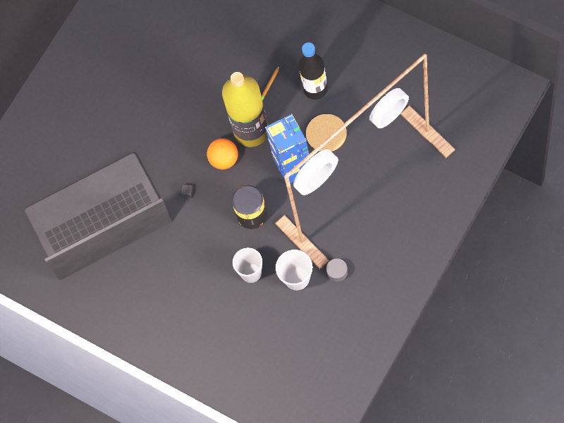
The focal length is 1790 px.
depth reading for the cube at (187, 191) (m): 4.32
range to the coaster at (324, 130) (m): 4.37
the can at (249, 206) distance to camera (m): 4.20
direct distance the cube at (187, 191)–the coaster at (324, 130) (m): 0.37
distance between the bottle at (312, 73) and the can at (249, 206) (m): 0.36
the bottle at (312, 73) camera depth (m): 4.27
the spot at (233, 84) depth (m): 4.11
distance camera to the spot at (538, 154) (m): 4.83
